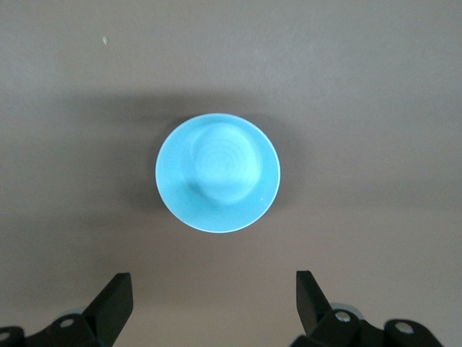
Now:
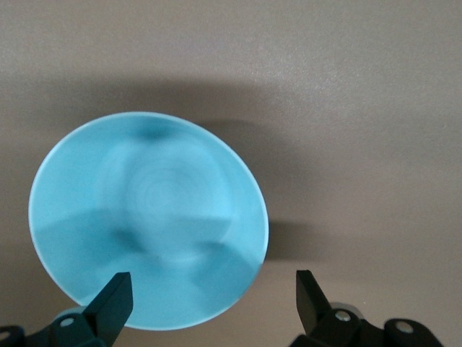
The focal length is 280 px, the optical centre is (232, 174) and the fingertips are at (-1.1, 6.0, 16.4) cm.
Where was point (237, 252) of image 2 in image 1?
[258, 197]
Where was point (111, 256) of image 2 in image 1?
[191, 200]
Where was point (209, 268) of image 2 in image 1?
[244, 206]
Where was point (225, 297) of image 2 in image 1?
[252, 217]
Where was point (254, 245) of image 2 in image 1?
[269, 193]
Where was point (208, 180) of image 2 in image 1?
[244, 152]
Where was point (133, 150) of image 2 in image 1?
[199, 135]
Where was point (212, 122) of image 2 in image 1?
[244, 115]
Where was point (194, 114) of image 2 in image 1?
[235, 111]
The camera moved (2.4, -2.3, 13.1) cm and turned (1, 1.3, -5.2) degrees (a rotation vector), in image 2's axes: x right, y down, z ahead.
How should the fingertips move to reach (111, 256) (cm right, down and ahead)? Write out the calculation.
Match in image 1: (191, 200)
Lens distortion: small
With the camera's turn undone = (191, 200) rotated by (-1, -1.3, 5.2) degrees = (182, 201)
Parallax in x = 182 − 111 = 71 px
Pixels from centre = 182 − 232 = -50 px
Depth = (focal length × move right − pixels from centre × move ahead) ÷ parallax = (280 × 2.4 − (-50) × 13.1) ÷ 71 = (672 − (-655)) ÷ 71 = 1327 ÷ 71 = 18.7 cm
Right of the camera = (x − centre x) × depth ÷ focal length = (111 − 232) × 18.7 ÷ 280 = -8.1 cm
Down from the camera = (y − centre y) × depth ÷ focal length = (256 − 174) × 18.7 ÷ 280 = 5.5 cm
From the fingertips = (right, down, depth) − fingertips = (-8.1, 5.5, 18.7) − (-1.1, 6.0, 16.4) = (-7.0, -0.5, 2.3) cm
Between the fingers? no
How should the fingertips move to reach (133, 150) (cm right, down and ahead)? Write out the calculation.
Match in image 1: (199, 135)
Lens distortion: small
With the camera's turn undone = (199, 135) rotated by (-1, -1.3, 5.2) degrees = (196, 137)
Parallax in x = 196 − 133 = 63 px
Pixels from centre = 196 − 232 = -36 px
Depth = (focal length × move right − pixels from centre × move ahead) ÷ parallax = (280 × 2.4 − (-36) × 13.1) ÷ 63 = (672 − (-471.6)) ÷ 63 = 1143.6 ÷ 63 = 18.2 cm
Right of the camera = (x − centre x) × depth ÷ focal length = (133 − 232) × 18.2 ÷ 280 = -6.4 cm
Down from the camera = (y − centre y) × depth ÷ focal length = (150 − 174) × 18.2 ÷ 280 = -1.6 cm
From the fingertips = (right, down, depth) − fingertips = (-6.4, -1.6, 18.2) − (-1.1, 6.0, 16.4) = (-5.3, -7.6, 1.8) cm
Between the fingers? no
